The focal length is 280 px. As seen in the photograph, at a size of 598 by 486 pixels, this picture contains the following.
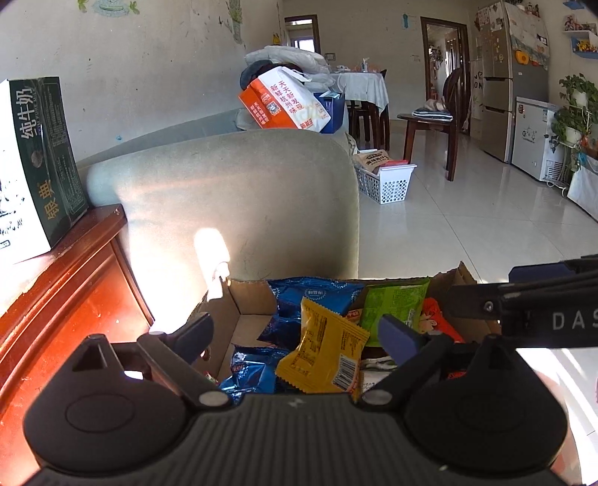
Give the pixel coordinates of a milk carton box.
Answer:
(34,161)

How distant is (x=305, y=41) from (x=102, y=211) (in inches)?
184.40

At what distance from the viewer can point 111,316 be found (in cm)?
29.7

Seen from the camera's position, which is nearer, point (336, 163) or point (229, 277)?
point (336, 163)

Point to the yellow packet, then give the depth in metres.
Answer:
[325, 359], 0.181 metres

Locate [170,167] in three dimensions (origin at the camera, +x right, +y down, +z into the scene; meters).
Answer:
(-0.135, -0.091, 0.272)

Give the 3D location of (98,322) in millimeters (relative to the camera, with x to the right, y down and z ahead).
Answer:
(-241, 87, 271)

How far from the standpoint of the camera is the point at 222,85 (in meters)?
1.351

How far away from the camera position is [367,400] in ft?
0.192

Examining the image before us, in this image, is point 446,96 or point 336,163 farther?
point 446,96

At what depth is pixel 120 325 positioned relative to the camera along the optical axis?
12.30 inches

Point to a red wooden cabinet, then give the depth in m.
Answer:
(67, 277), 0.214 m

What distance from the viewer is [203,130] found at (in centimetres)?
107.7

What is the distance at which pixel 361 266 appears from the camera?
3.180ft

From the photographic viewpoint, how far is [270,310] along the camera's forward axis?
345 millimetres

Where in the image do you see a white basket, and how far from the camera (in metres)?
(389,180), 1.310 metres

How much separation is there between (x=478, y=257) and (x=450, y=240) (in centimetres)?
15.3

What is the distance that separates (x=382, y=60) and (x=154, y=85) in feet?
13.079

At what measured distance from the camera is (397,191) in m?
1.368

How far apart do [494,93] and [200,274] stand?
3.240 m

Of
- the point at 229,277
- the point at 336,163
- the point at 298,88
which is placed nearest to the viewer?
the point at 336,163
